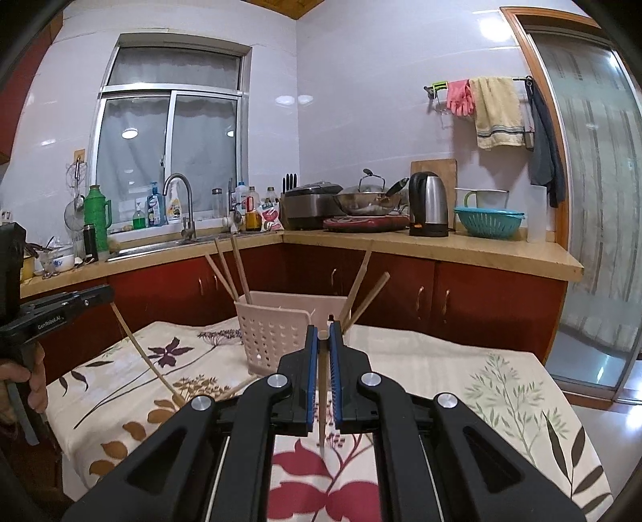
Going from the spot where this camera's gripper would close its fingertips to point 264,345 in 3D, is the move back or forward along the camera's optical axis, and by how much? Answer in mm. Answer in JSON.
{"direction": "forward", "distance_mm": 257}

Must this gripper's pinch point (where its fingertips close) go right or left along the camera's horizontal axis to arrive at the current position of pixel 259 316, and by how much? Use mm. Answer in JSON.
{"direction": "left", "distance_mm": 100}

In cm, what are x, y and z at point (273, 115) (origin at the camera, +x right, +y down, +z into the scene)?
(-37.2, -116.6, 155.8)

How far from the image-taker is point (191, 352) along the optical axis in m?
0.477

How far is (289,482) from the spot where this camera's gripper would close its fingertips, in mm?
221

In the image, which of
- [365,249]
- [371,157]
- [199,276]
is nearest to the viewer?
[365,249]

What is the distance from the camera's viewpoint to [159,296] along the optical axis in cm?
76.0

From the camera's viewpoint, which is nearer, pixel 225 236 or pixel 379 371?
pixel 379 371

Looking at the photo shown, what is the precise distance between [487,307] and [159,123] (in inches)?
78.31

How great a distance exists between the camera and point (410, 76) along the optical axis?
38.98 inches

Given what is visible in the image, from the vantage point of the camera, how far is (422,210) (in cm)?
76.5

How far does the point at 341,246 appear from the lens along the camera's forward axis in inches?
33.74

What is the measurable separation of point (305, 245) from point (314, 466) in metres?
0.864

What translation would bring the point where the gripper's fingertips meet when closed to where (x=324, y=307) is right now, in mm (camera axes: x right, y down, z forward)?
(1, 23, 270)

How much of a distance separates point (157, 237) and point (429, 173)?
139.2cm

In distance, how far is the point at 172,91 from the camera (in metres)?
1.081

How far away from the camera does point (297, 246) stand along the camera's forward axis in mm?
1061

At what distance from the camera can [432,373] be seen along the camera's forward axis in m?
0.386

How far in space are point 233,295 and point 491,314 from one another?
607 millimetres

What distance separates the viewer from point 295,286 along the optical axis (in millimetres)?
1138

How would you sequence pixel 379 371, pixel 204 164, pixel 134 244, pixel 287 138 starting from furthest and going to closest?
1. pixel 287 138
2. pixel 204 164
3. pixel 134 244
4. pixel 379 371

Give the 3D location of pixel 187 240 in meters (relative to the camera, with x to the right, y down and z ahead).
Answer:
(-0.700, -0.157, 1.132)

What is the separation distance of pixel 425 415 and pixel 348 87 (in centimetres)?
178.3

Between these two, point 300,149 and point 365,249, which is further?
point 300,149

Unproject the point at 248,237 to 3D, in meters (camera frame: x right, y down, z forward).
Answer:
(-0.321, -0.146, 1.026)

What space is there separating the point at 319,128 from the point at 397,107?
0.651 meters

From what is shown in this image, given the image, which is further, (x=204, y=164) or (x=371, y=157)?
(x=204, y=164)
